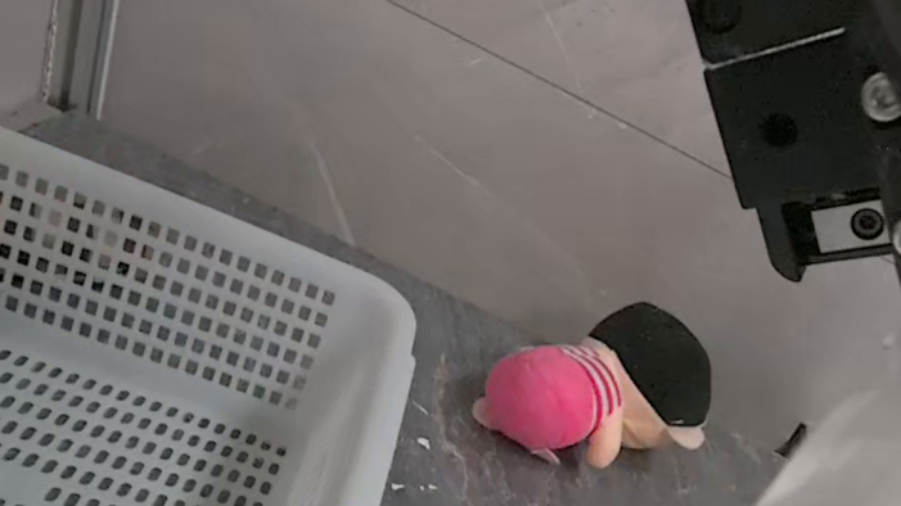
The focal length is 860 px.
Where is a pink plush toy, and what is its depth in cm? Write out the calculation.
Location: (621, 389)
Endpoints: (473, 413), (708, 368)
Span in the image = √((708 - 473)² + (413 - 368)²) = 239 px
Actual span ≈ 18.3 cm
Distance from the camera = focal length · actual span / span in the image = 860 · 18.3 / 239 = 65.8 cm
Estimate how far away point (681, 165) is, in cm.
74.8
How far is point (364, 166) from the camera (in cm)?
78.5
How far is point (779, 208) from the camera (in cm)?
16.0
